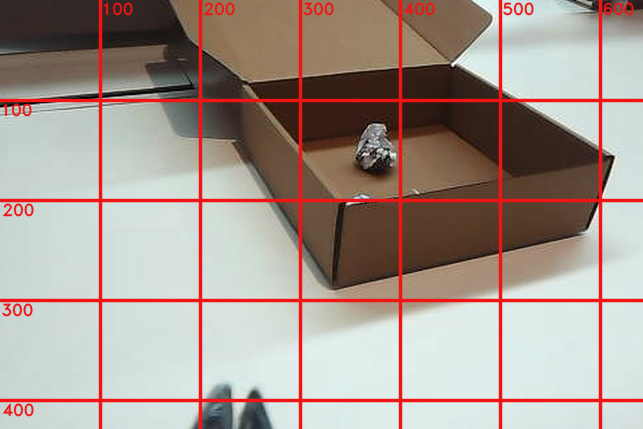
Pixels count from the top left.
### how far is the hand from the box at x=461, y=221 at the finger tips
31.2cm

